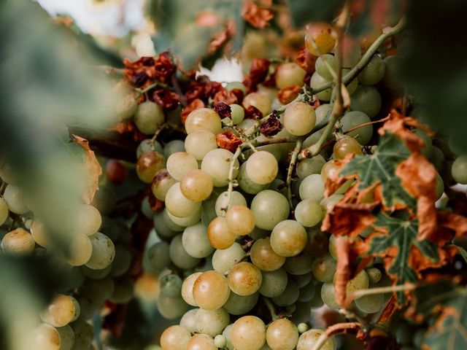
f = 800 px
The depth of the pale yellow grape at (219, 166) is 0.34 meters.
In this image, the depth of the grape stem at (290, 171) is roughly 0.34 meters.
